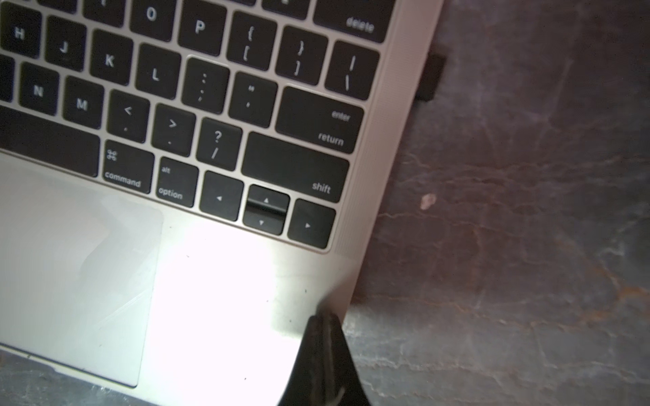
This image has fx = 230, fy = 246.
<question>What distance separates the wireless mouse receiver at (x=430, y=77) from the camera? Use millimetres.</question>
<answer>around 86 mm</answer>
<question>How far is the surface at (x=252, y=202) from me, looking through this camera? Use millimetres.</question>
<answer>around 94 mm</answer>
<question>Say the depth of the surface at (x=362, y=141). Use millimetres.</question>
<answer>around 87 mm</answer>
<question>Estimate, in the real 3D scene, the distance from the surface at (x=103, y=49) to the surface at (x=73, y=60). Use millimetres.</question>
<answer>around 14 mm</answer>
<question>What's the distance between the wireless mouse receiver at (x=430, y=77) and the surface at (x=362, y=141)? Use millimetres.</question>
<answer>around 34 mm</answer>
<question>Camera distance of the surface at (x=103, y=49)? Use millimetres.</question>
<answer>around 88 mm</answer>
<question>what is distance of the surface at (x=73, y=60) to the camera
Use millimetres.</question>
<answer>around 89 mm</answer>
